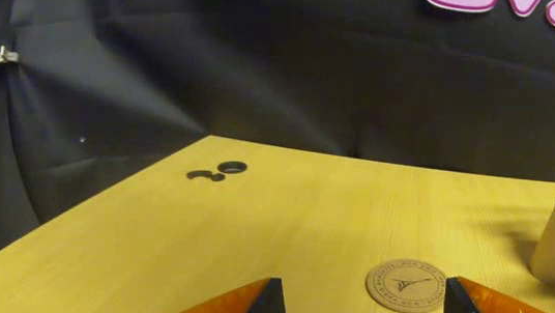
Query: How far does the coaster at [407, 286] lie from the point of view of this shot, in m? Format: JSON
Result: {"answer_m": 0.290}
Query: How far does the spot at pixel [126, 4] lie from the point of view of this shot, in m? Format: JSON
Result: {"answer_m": 0.551}
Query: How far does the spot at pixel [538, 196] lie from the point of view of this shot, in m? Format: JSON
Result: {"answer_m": 0.431}
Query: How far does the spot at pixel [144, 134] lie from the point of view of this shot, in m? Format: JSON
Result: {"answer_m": 0.653}
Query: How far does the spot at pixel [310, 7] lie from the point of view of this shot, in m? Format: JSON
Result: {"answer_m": 0.483}
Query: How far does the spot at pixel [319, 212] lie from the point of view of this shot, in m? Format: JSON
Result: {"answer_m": 0.434}
